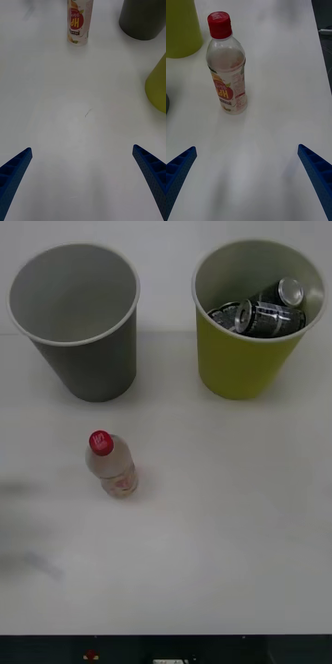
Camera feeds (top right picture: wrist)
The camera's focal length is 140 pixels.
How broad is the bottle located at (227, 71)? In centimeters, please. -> About 6.4 centimeters.
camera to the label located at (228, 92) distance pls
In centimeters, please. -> About 26.5 centimeters.
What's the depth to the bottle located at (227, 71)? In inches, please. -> About 8.7 inches.
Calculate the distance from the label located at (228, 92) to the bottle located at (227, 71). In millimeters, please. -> About 52 millimeters.
